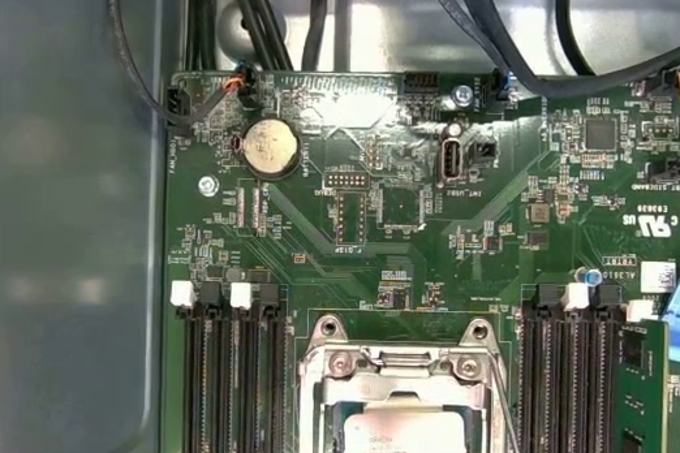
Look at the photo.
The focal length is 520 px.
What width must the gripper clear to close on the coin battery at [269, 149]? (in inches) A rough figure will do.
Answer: approx. 1 inch
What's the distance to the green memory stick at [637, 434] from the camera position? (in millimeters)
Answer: approx. 170 millimeters
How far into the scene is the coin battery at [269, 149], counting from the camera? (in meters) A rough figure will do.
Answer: approx. 0.19 meters
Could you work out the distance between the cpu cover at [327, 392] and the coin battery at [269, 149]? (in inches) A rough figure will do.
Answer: approx. 4 inches
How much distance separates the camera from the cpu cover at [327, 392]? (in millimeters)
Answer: approx. 186 millimeters
